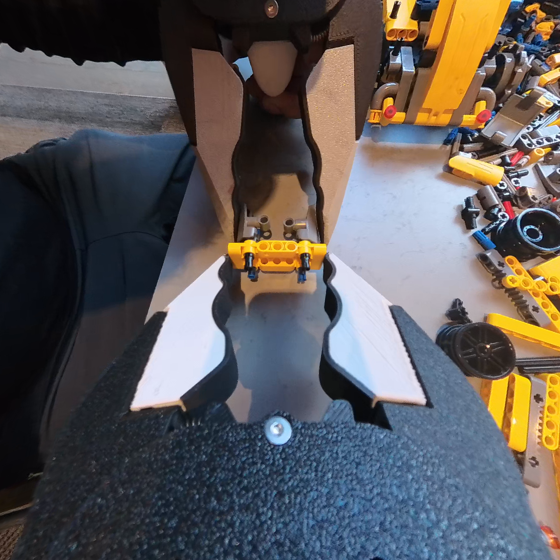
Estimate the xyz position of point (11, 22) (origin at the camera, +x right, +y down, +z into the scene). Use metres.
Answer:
(-0.220, -0.211, 0.192)

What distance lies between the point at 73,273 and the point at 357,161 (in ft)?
1.042

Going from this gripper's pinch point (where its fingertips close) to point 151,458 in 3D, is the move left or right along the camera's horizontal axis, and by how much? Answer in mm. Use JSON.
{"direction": "left", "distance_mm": 25}

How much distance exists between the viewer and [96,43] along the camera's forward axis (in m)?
0.208

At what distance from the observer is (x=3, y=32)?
0.656ft

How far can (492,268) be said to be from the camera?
158mm

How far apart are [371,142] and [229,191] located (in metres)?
0.135

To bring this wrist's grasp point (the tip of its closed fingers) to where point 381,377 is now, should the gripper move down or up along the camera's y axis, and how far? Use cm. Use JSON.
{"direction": "down", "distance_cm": 4.2}

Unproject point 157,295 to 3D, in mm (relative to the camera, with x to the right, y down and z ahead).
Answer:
(-84, 10, 161)

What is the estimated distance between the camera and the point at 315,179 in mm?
142

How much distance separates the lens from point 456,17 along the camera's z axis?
0.448 feet

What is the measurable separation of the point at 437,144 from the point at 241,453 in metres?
0.248

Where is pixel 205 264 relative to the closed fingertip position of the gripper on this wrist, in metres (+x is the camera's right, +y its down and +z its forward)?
(-0.053, 0.003, 0.014)

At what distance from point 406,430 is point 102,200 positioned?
1.296 ft

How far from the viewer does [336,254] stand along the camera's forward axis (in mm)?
167

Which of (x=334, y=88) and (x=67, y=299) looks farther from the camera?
(x=67, y=299)

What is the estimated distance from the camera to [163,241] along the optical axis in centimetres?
34.2

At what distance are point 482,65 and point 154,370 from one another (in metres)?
0.249

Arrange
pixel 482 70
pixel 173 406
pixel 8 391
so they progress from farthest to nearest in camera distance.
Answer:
pixel 8 391 → pixel 482 70 → pixel 173 406

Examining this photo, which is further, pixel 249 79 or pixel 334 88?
pixel 249 79

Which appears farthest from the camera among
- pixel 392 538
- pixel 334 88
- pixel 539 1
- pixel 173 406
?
pixel 539 1

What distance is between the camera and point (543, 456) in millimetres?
128

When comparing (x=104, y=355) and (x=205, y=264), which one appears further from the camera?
(x=104, y=355)

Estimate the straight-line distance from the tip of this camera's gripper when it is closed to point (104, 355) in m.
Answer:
0.228

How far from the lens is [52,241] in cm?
25.4

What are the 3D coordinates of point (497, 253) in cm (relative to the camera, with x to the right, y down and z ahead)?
(14.5, -1.8, 15.6)

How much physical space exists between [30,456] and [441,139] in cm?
46.9
